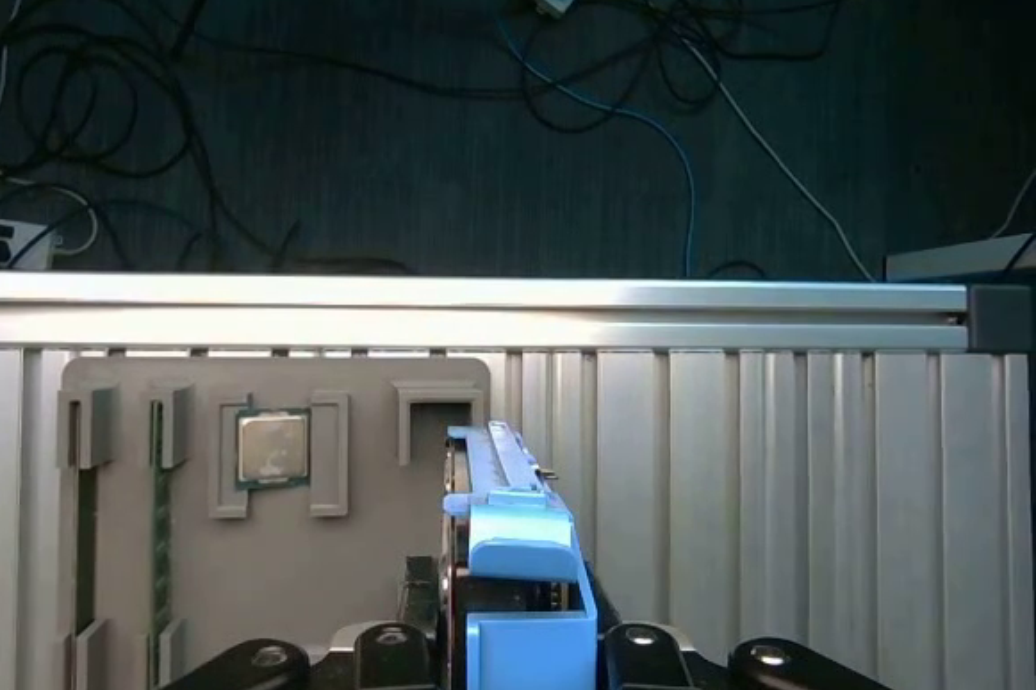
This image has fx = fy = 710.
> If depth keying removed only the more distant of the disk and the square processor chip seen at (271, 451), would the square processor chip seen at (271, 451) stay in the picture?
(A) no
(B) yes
(A)
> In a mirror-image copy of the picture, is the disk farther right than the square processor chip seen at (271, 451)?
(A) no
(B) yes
(A)
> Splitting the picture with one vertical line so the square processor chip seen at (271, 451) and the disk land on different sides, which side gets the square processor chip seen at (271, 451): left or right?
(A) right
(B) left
(B)
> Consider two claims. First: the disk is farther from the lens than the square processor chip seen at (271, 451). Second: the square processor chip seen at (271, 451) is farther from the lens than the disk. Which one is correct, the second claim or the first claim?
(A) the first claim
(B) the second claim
(B)
